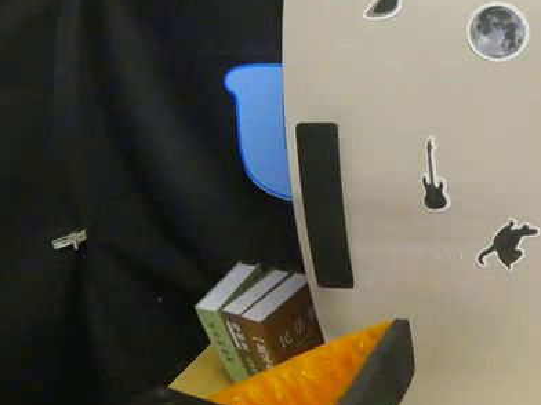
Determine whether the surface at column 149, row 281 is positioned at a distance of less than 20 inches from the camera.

no

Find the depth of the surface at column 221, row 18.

29.4 inches

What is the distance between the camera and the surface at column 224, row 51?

30.1 inches

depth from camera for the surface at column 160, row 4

31.1 inches

